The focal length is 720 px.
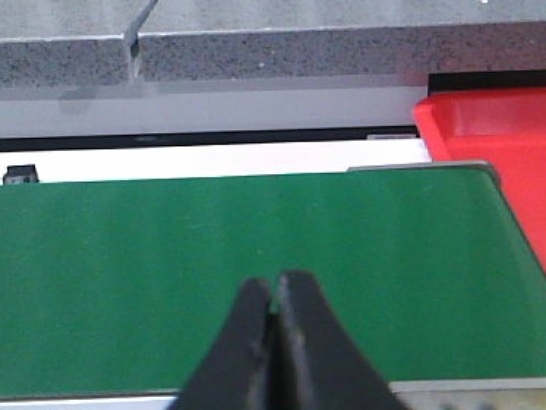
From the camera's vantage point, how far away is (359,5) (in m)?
0.557

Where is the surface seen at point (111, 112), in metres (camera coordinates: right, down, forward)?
(-0.128, -0.074, 0.566)

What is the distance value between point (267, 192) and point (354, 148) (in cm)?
20.3

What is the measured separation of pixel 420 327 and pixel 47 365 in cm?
14.0

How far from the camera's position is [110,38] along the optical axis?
0.515m

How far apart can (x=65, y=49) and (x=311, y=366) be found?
47.9 centimetres

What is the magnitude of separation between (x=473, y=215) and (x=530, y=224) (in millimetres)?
133

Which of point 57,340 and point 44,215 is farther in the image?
point 44,215

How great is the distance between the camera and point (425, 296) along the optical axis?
0.296 meters

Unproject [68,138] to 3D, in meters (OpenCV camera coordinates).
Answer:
(-0.166, -0.054, 0.581)

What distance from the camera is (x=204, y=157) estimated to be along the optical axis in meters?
0.553

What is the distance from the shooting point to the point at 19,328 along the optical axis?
0.959 feet

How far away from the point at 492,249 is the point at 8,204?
23.7cm

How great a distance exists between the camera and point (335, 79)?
543 mm

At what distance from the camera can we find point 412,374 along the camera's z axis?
0.261 meters

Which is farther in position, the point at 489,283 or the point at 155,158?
the point at 155,158

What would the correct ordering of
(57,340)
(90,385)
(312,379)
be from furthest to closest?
(57,340) > (90,385) > (312,379)

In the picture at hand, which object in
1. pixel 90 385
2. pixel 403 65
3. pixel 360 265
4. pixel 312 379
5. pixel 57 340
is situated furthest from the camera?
pixel 403 65

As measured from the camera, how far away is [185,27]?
0.527 metres

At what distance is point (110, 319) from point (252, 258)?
0.067 m

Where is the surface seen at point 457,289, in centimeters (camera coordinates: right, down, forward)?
(7.5, 3.4, 30.0)

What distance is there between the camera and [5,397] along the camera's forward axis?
263mm

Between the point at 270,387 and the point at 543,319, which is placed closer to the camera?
the point at 270,387
